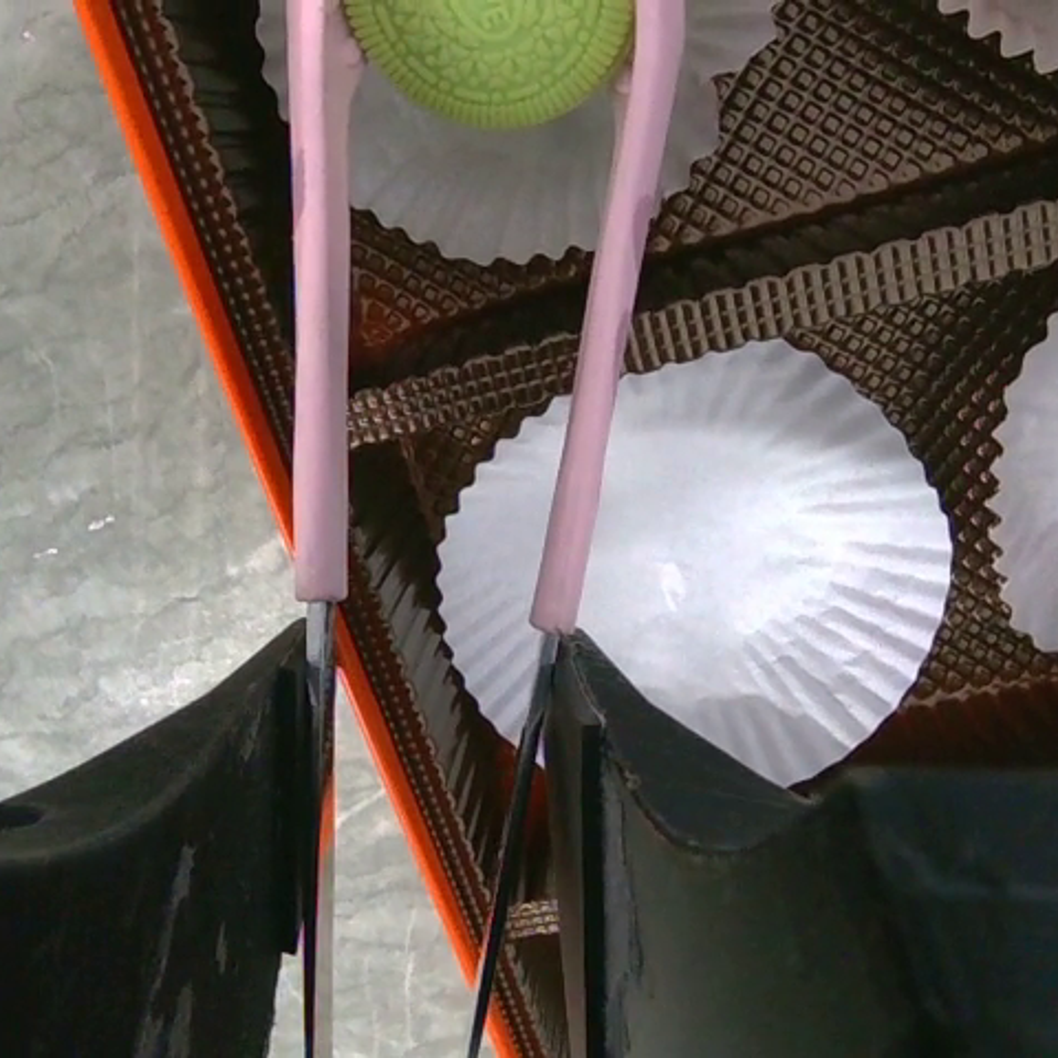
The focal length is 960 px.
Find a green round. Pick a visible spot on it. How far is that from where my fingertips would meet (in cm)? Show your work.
Where the fingertips would meet: at (440, 645), depth ≈ 14.9 cm
Green round: at (497, 65), depth ≈ 12.7 cm
Ahead = object depth - fingertip depth = 12.7 - 14.9 = -2.2 cm
Right of the fingertips ≈ 0.8 cm
Down from the fingertips ≈ -8.0 cm
Distance = √(ahead² + right² + down²) = √((-2.2)² + 0.8² + (-8.0)²) = 8.3 cm
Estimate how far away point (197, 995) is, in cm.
7.6
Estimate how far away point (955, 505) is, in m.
0.177
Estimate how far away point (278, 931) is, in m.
0.106
